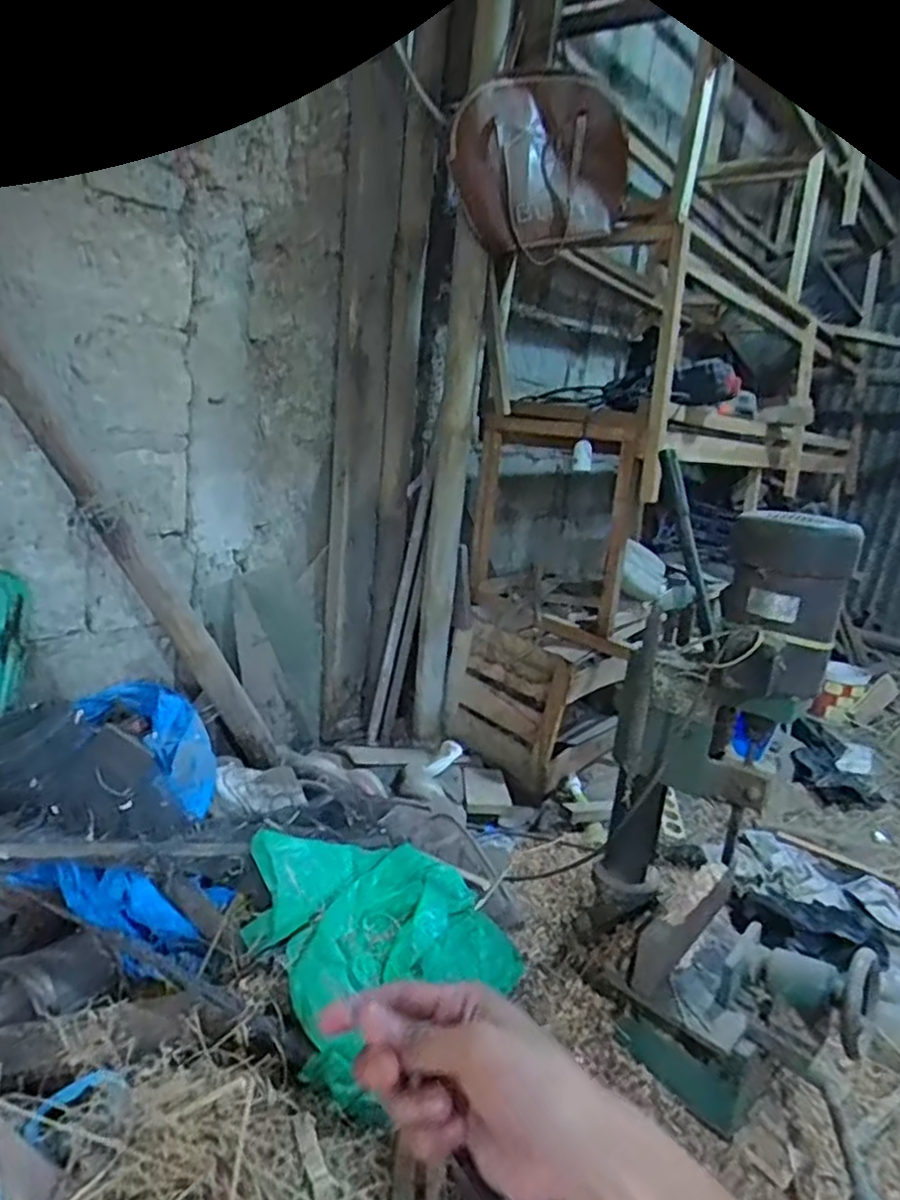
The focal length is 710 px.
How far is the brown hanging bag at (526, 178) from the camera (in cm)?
136.8
